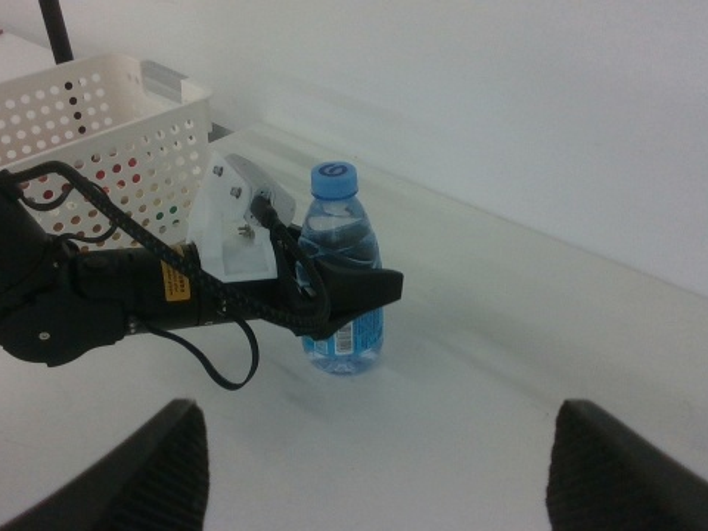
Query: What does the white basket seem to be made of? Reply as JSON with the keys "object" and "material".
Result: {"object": "white basket", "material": "plastic"}
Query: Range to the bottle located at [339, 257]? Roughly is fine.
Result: 438 mm
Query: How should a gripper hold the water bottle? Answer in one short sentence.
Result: Grip it gently around the middle and keep it upright, as its thin sides could be crushed.
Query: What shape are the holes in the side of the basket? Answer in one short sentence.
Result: The holes are round.
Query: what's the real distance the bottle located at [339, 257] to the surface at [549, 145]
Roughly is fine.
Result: 289 mm
